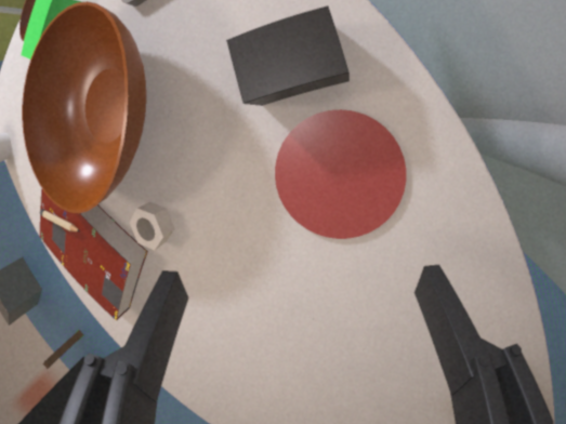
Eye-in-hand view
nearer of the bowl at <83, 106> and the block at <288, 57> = The block.
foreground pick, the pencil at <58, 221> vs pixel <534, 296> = Pixel <534, 296>.
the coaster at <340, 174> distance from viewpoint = 201 mm.
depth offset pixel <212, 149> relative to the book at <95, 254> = -43 mm.
